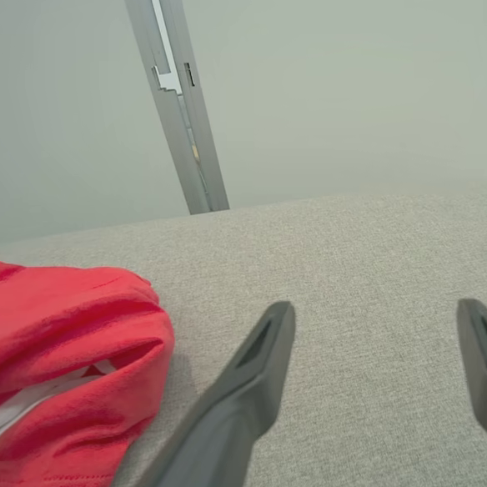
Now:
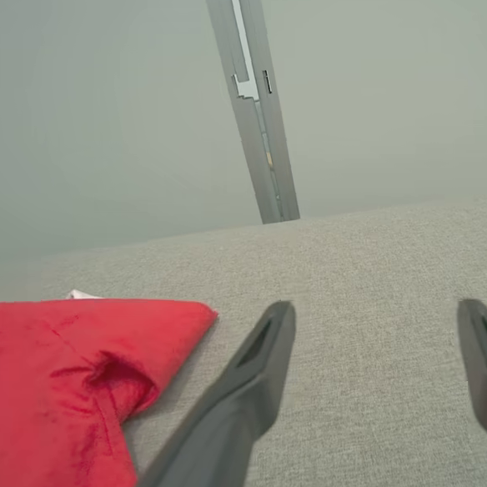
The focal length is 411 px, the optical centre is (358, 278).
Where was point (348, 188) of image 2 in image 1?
[279, 181]
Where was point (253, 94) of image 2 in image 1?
[175, 87]
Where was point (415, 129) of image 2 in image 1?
[341, 124]
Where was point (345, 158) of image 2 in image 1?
[274, 151]
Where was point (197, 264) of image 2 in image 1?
[112, 254]
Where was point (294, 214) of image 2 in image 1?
[223, 206]
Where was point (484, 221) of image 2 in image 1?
[397, 208]
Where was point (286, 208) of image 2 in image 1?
[215, 200]
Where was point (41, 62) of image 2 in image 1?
out of view
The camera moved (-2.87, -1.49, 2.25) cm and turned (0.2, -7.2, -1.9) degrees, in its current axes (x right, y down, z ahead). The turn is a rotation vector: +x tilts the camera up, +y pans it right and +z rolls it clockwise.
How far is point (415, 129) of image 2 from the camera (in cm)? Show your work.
Same point in image 1: (341, 124)
Lens distortion: small
Corrected for the turn = (341, 124) rotated by (-0.2, 7.2, 1.9) degrees = (398, 125)
Shift in x = 398 − 415 = -17 px
Pixels from centre = 398 − 358 = 40 px
Depth = (focal length × move right − pixels from centre × move ahead) ÷ shift = (411 × (-2.87) − 40 × 2.25) ÷ (-17) = (-1179.57 − 90) ÷ (-17) = -1269.57 ÷ (-17) = 74.7 cm
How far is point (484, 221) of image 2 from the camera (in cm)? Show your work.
Same point in image 1: (397, 208)
Lens distortion: small
Corrected for the turn = (397, 208) rotated by (-0.2, 7.2, 1.9) degrees = (452, 210)
Shift in x = 452 − 484 = -32 px
Pixels from centre = 452 − 358 = 94 px
Depth = (focal length × move right − pixels from centre × move ahead) ÷ shift = (411 × (-2.87) − 94 × 2.25) ÷ (-32) = (-1179.57 − 211.5) ÷ (-32) = -1391.07 ÷ (-32) = 43.5 cm
